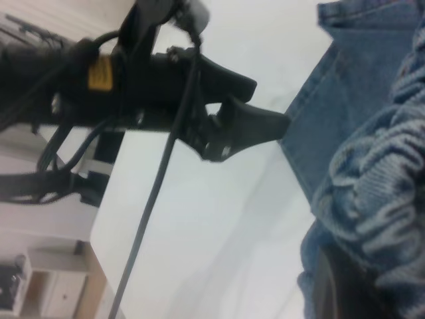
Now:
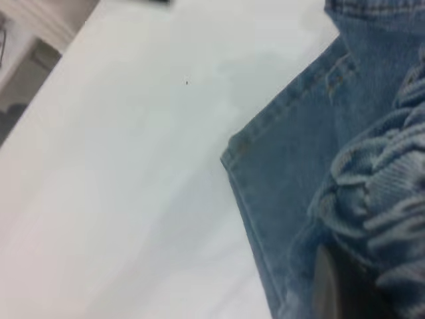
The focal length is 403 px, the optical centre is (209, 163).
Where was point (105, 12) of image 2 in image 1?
[172, 29]
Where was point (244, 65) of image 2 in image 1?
[284, 59]
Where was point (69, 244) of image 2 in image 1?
[186, 214]
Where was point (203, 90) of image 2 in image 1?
[257, 83]
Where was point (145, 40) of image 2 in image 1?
[207, 49]
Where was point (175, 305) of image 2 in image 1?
[265, 239]
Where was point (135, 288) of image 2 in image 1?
[237, 233]
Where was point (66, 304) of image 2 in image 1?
[194, 253]
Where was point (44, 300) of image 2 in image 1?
[179, 254]
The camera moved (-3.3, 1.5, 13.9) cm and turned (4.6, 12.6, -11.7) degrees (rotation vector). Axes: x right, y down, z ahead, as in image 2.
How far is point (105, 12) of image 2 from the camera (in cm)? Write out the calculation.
In image 1: (172, 29)
Lens distortion: small
Without the rotation = (172, 29) rotated by (-4.6, -12.6, 11.7) degrees = (108, 46)
Disparity in y = 46 − 12 = 34 px
Pixels from centre = 46 − 163 = -117 px
Depth = (focal length × move down − pixels from centre × move ahead) / disparity = (403 × 1.5 − (-117) × 13.9) / 34 = (604.5 − (-1626.3)) / 34 = 2230.8 / 34 = 65.6 cm
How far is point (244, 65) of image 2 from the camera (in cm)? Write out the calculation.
In image 1: (284, 59)
Lens distortion: small
Without the rotation = (284, 59) rotated by (-4.6, -12.6, 11.7) degrees = (210, 102)
Disparity in y = 102 − 65 = 37 px
Pixels from centre = 102 − 163 = -61 px
Depth = (focal length × move down − pixels from centre × move ahead) / disparity = (403 × 1.5 − (-61) × 13.9) / 37 = (604.5 − (-847.9)) / 37 = 1452.4 / 37 = 39.3 cm
